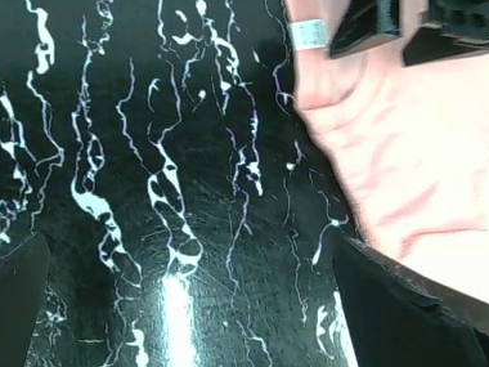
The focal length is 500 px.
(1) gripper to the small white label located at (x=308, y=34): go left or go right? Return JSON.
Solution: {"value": "right"}
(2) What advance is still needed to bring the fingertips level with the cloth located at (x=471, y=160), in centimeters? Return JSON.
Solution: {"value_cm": 22.1}
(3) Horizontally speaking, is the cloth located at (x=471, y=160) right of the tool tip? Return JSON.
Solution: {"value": true}
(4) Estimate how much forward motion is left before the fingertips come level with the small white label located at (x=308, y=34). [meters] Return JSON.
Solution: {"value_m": 0.286}
